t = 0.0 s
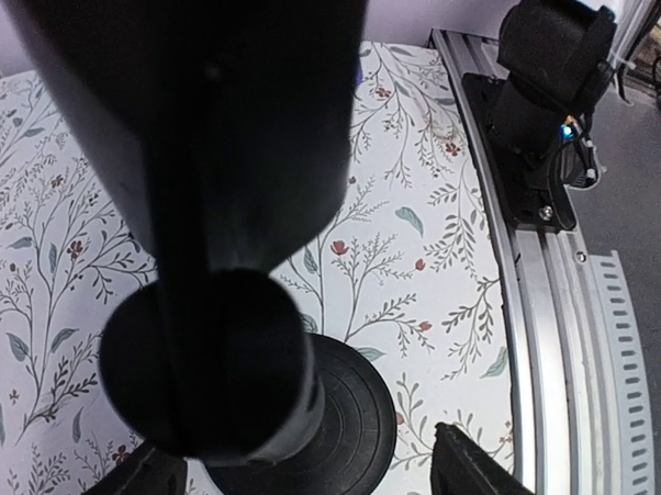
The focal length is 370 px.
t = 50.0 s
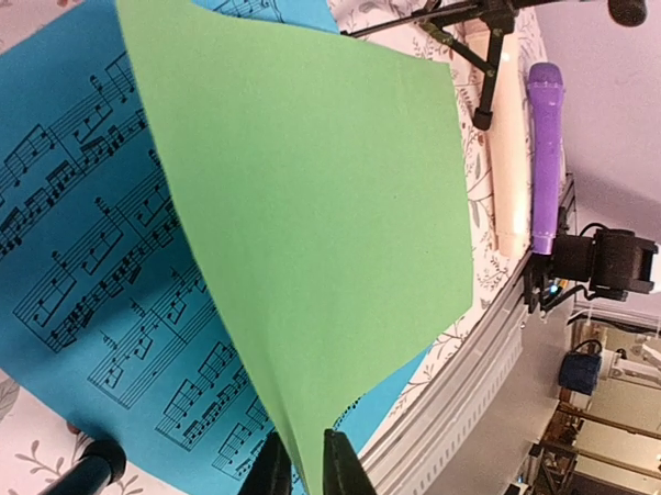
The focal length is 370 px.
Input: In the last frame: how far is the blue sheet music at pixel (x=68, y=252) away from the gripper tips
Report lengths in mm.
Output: 106 millimeters
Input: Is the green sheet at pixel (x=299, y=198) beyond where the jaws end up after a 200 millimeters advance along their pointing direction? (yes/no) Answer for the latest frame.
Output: no
